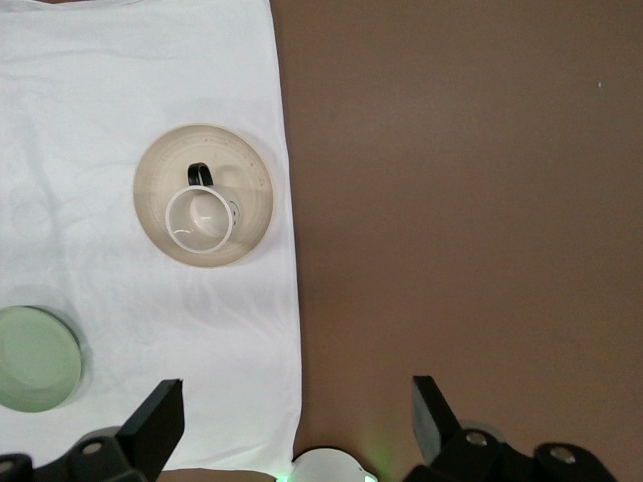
point (x=333, y=104) z distance from camera: 23.5 inches
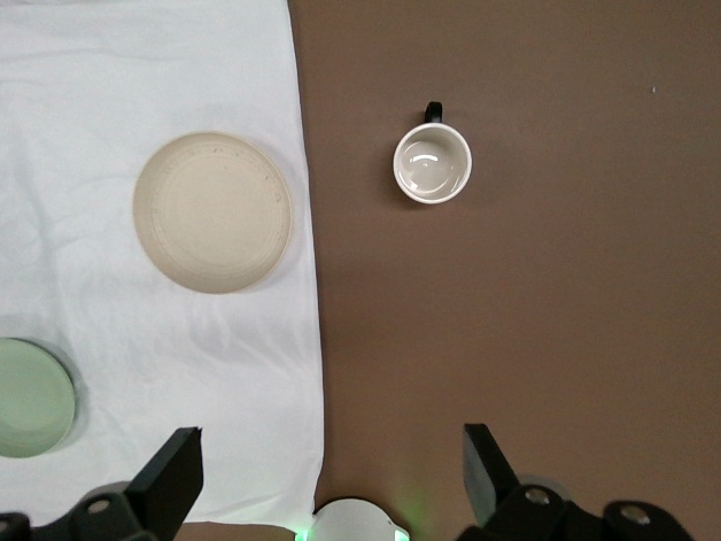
point (x=297, y=383) z distance from camera: 26.7 inches
